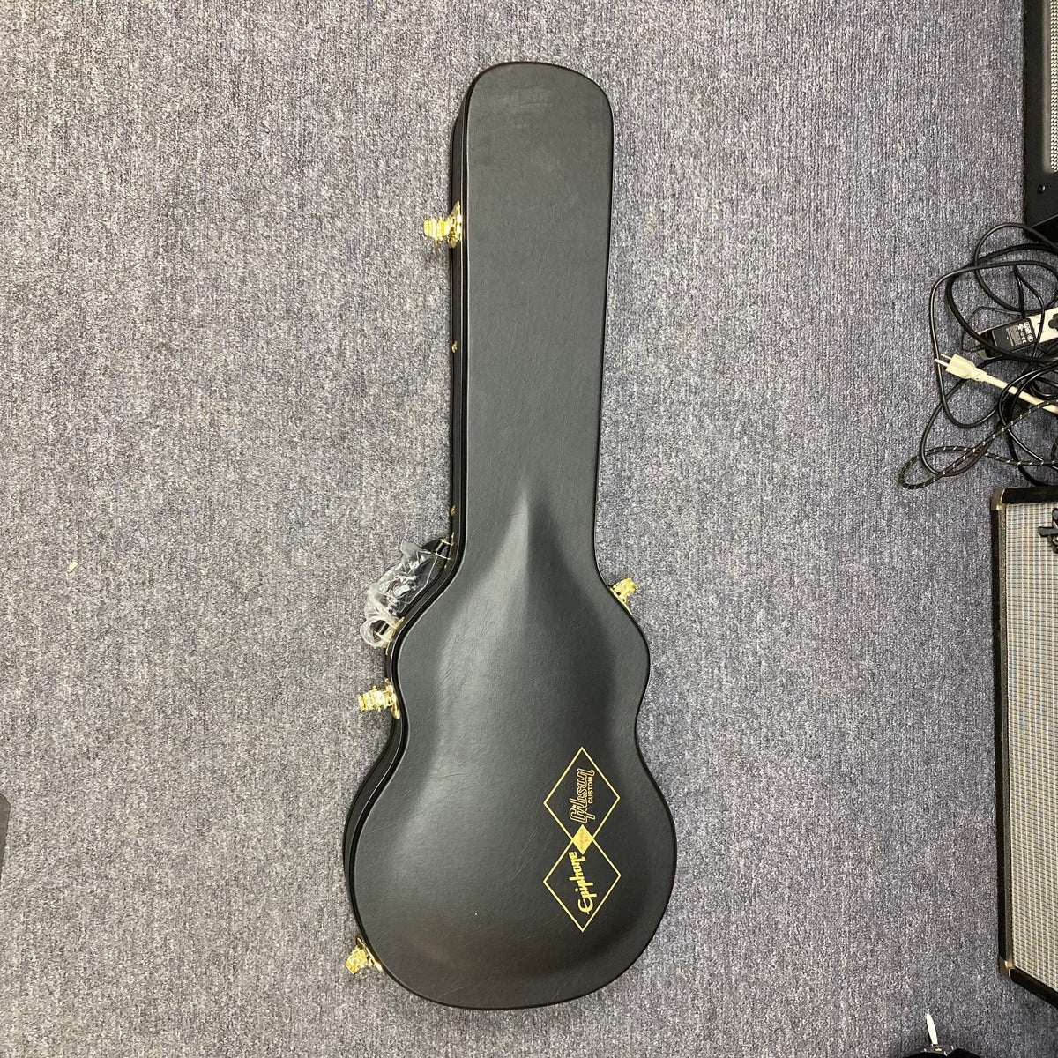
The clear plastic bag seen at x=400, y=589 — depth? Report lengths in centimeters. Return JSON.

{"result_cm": 142.1}

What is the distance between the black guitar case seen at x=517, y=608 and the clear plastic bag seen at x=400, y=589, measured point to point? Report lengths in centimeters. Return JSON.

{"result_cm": 15.4}

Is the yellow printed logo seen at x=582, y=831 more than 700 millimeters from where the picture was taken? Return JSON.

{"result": true}

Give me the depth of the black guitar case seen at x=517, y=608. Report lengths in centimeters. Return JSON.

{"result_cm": 135.6}

